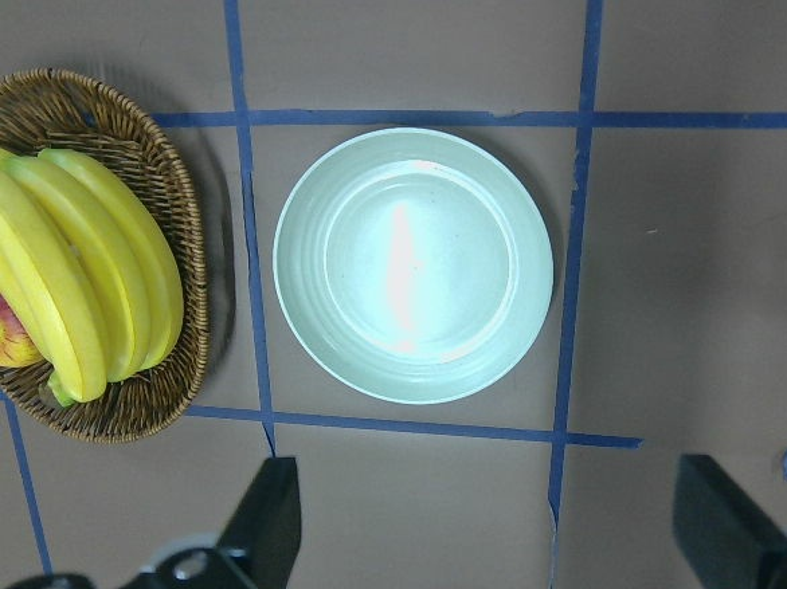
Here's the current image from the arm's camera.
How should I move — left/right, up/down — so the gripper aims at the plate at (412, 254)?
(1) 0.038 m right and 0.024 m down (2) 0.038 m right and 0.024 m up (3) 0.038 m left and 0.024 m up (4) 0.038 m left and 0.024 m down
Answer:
3
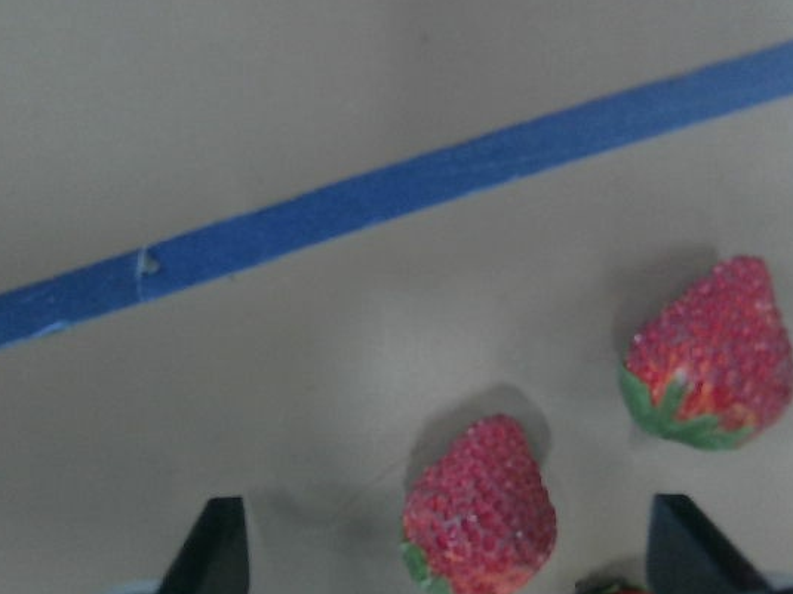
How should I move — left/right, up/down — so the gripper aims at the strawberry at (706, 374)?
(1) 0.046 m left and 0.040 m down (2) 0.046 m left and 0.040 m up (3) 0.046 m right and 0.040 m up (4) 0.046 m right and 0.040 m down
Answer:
3
